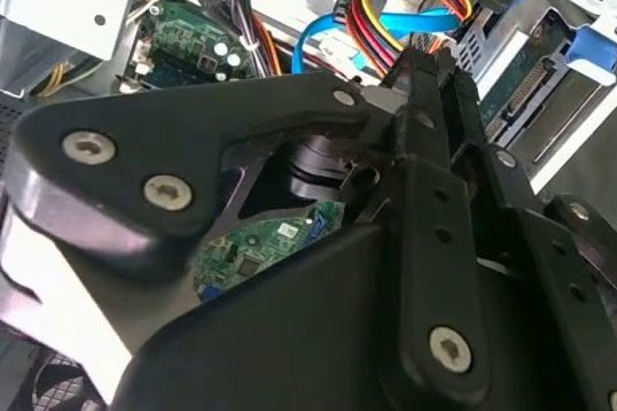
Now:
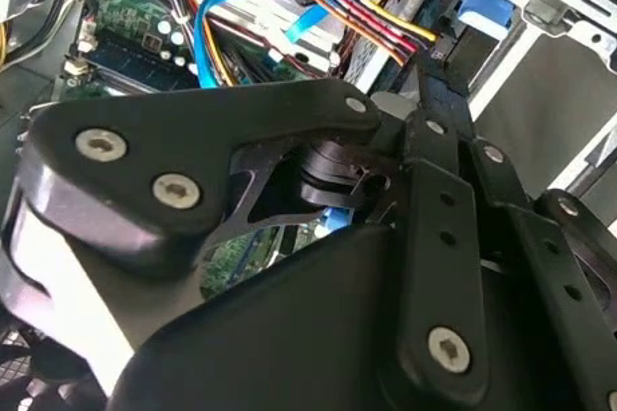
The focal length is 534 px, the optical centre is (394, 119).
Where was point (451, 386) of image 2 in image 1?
on the gripper
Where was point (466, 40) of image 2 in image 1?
[566, 84]
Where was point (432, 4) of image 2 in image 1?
[536, 46]
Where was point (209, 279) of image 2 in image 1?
hidden
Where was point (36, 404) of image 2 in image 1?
out of view
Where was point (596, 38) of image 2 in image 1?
out of view
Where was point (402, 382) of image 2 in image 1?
on the gripper
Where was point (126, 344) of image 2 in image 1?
on the gripper
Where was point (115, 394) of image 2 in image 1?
on the gripper
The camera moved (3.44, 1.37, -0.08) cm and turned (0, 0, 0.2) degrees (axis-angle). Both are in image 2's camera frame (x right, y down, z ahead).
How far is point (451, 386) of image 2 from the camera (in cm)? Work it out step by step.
In image 1: it moves with the camera, so can't triangulate
Depth by eye ≈ 5.9 cm
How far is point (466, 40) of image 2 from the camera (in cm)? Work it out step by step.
In image 1: (566, 84)
Lens distortion: small
Corrected for the turn = (566, 84) rotated by (0, 0, -0.2) degrees = (566, 83)
Shift in x = 566 - 466 = 100 px
Pixels from centre = 566 - 394 = 172 px
Depth = (focal length · move right - pixels from centre · move ahead) / shift = (534 · 3.44 - 172 · (-0.08)) / 100 = (1836.96 - (-13.76)) / 100 = 1850.72 / 100 = 18.5 cm
